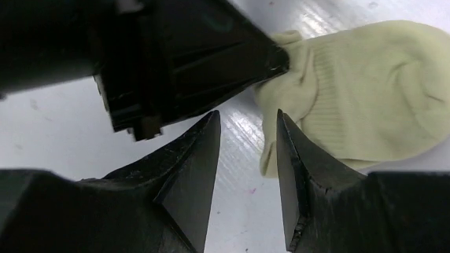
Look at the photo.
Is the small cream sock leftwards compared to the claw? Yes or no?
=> no
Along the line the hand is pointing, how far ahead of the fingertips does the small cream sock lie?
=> Close to 0.9 inches.
